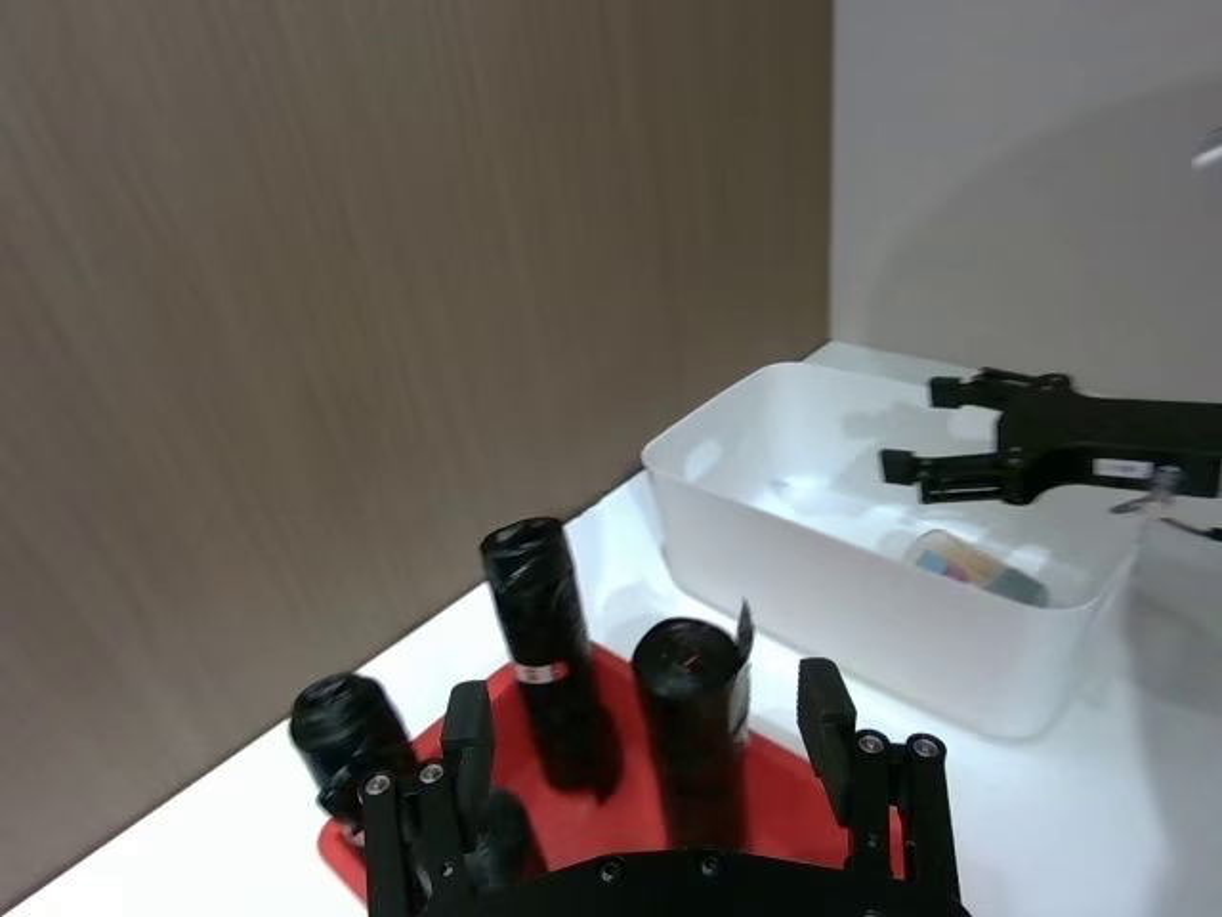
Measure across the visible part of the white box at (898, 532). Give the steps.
Actual size ~ 29.8 cm
Endpoints: (670, 429), (1098, 622)
Size in pixels = sqrt((1098 - 670)**2 + (622 - 429)**2) = 470 px
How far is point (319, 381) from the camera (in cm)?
48.1
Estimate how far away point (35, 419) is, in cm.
37.7
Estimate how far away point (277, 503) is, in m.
0.483
